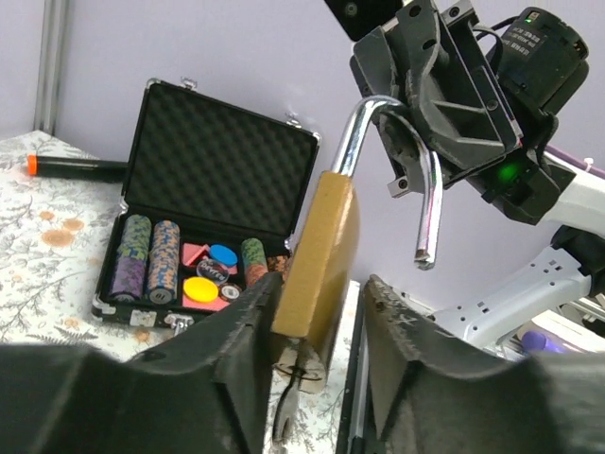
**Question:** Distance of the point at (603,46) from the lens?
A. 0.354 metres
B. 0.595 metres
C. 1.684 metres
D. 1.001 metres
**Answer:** B

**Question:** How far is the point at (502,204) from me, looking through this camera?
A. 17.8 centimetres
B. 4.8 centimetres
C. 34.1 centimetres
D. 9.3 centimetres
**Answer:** C

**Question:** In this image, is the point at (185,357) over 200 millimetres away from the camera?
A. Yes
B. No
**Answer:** B

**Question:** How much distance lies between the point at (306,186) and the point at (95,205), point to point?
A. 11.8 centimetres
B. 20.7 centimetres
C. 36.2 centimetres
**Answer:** C

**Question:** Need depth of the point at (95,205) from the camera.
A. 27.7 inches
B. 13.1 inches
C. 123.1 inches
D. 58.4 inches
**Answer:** A

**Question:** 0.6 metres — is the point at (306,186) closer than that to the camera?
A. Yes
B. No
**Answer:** B

